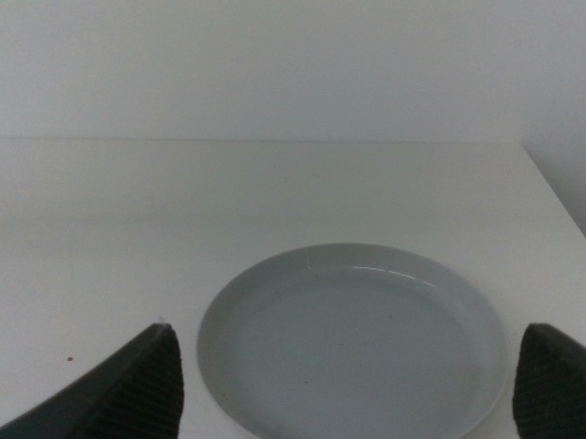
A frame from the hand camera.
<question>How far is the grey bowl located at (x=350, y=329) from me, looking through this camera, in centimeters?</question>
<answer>36.1</answer>
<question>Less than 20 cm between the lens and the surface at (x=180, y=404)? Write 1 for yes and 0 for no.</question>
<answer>1</answer>
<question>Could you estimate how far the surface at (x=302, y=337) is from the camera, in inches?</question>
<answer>14.0</answer>
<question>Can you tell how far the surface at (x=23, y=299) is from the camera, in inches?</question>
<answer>15.4</answer>
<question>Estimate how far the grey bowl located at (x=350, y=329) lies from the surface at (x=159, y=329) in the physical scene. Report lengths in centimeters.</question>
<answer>26.2</answer>
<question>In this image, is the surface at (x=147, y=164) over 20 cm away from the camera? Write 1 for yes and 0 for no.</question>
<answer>1</answer>
